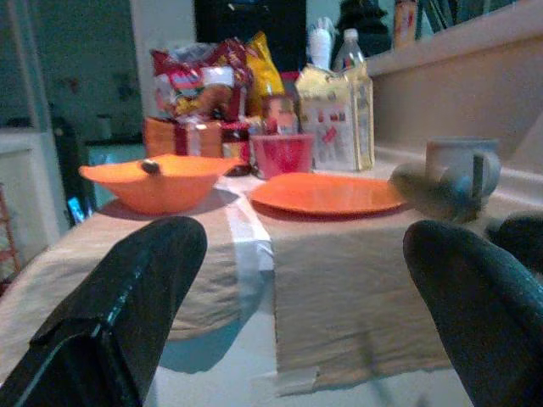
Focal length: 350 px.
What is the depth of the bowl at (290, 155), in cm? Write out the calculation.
Actual span: about 10.2 cm
Opposite edges: (256, 156), (312, 155)
Span in pixels = sqrt((312 - 256)^2 + (156 - 155)^2) = 56 px
Distance = focal length * actual span / span in pixels = 350 * 10.2 / 56 = 63.7 cm
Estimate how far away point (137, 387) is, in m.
0.065
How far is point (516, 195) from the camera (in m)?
0.445
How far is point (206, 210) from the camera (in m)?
0.441
